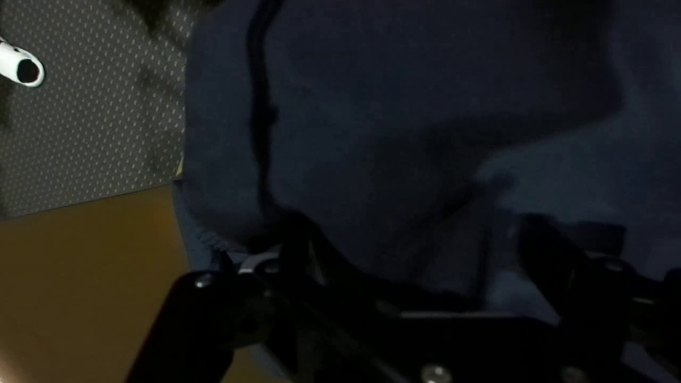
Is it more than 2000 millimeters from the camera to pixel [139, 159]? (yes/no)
no

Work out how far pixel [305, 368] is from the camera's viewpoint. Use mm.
100 millimeters

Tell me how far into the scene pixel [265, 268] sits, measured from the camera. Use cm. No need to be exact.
11 centimeters

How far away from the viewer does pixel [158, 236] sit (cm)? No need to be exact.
44 centimeters

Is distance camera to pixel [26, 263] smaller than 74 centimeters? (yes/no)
yes

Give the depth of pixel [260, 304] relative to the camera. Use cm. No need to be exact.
11 centimeters

